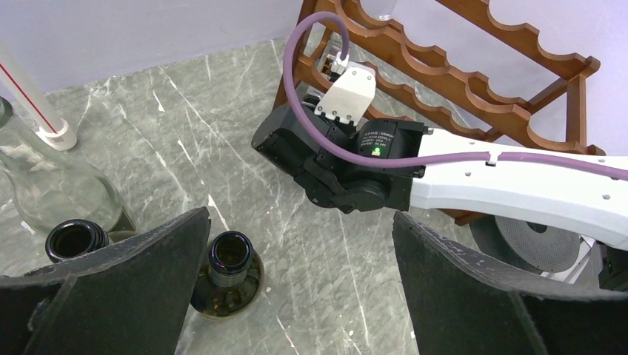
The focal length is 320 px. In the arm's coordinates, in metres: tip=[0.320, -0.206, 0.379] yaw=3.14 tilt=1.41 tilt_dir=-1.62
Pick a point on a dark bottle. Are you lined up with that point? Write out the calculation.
Dark bottle: at (212, 299)
Where the gripper would land, going straight down: (253, 285)
Error right in the picture ≈ -0.034 m
Error up in the picture ≈ -0.013 m
Picture right, in the arm's axes = (cos(yaw), sin(yaw)) = (cos(3.14), sin(3.14)) = (-1.000, 0.002)
Picture up, in the arm's axes = (-sin(yaw), cos(yaw)) = (-0.002, -1.000)
Move = error right × picture right + error up × picture up = -0.034 × (-1.000, 0.002) + (-0.013) × (-0.002, -1.000) = (0.034, 0.013) m
Target = tip + move = (0.320, -0.206) + (0.034, 0.013) = (0.354, -0.193) m
Length of the move = √(0.034² + 0.013²) = 0.036 m
Lined up (within 0.02 m)? 0.036 ≥ 0.02, so no
